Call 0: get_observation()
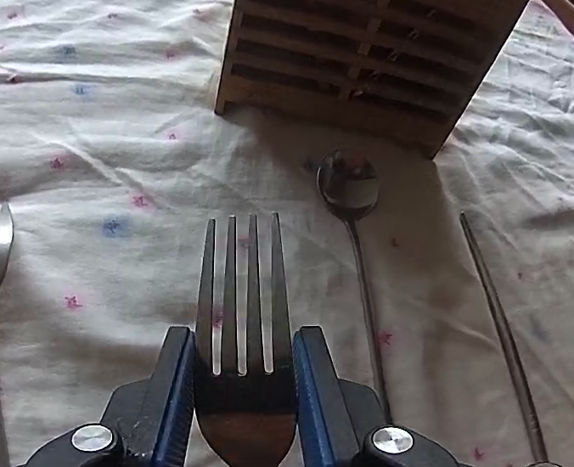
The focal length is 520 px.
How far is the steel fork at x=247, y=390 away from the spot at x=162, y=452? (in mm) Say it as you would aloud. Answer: forty millimetres
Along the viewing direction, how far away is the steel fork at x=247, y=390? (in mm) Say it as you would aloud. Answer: one hundred fourteen millimetres
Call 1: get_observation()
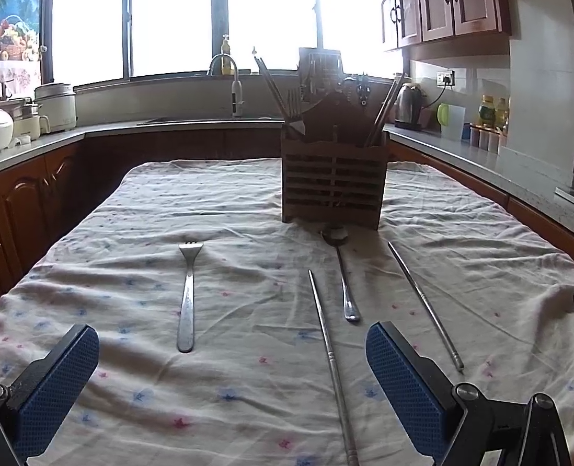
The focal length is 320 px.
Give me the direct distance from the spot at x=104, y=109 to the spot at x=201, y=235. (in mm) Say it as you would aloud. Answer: one thousand nine hundred thirty-six millimetres
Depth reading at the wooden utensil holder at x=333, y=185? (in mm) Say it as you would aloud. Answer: four hundred thirty-six millimetres
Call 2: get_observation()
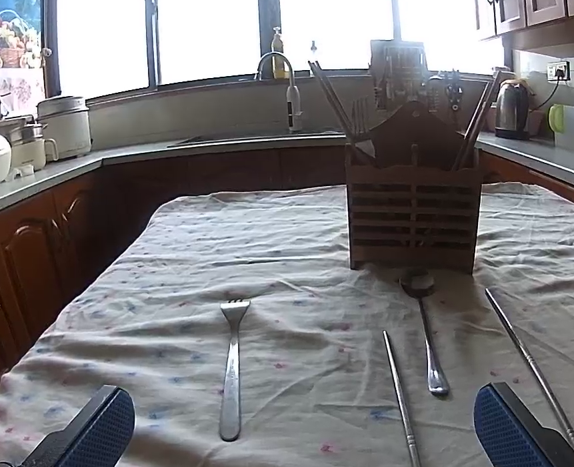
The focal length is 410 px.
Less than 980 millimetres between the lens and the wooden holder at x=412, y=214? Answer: yes
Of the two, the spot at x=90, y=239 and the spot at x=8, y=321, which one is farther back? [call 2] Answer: the spot at x=90, y=239
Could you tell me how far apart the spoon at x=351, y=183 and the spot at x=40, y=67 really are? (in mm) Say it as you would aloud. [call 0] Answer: one hundred ninety millimetres
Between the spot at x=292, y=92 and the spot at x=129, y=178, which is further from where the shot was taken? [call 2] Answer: the spot at x=292, y=92
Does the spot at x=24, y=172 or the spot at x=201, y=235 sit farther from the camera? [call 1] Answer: the spot at x=24, y=172
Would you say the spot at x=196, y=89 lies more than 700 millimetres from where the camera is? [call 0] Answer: no
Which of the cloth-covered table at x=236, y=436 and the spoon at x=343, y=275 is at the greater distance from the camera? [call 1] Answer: the spoon
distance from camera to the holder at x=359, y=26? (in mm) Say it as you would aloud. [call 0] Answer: two hundred forty-nine millimetres
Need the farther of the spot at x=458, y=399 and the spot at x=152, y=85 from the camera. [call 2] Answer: the spot at x=152, y=85
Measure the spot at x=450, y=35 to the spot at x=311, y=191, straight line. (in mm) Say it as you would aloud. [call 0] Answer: one hundred eleven millimetres
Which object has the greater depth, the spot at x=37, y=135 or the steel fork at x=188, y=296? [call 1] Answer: the spot at x=37, y=135
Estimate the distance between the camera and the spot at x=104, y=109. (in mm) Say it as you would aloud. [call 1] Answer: one thousand seven hundred eighty millimetres
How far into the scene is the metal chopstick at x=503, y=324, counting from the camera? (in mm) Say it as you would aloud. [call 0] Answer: two hundred fifty-two millimetres
